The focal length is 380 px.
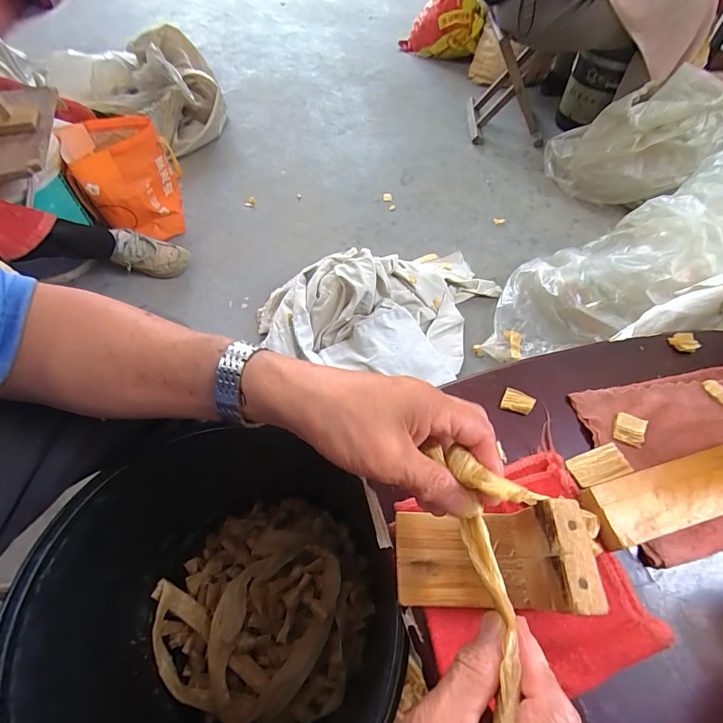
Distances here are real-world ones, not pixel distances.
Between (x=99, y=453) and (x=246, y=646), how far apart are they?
33.5 centimetres

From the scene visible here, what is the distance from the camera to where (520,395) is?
0.358 meters

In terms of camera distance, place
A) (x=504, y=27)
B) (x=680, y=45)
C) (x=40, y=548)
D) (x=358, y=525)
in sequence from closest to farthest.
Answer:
(x=40, y=548)
(x=358, y=525)
(x=680, y=45)
(x=504, y=27)

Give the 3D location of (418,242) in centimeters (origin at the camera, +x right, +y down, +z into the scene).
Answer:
(16.9, -35.1, 112.9)

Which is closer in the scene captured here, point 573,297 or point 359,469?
point 359,469

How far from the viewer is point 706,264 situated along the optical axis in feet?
2.446

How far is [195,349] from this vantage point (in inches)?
9.53

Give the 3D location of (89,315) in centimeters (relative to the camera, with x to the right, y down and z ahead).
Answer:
(-18.2, -3.1, 25.5)

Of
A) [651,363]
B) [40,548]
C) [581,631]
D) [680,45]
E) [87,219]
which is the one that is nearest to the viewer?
[581,631]

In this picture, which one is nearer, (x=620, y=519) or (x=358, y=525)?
(x=620, y=519)

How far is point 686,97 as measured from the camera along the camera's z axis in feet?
3.633

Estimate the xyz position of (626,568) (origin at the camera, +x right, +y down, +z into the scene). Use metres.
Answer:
(0.199, 0.155, 0.285)

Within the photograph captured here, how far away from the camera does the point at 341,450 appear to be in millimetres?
217

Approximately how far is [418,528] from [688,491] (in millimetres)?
215

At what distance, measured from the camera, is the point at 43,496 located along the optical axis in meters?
0.348

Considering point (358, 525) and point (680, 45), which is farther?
point (680, 45)

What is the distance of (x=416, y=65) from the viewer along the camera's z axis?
68.85 inches

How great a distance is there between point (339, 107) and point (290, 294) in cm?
98.6

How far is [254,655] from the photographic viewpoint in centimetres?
50.9

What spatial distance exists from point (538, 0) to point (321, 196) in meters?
0.952

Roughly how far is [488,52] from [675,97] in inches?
39.75

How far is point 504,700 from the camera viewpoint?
17.7 centimetres

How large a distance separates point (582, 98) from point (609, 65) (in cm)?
17.1
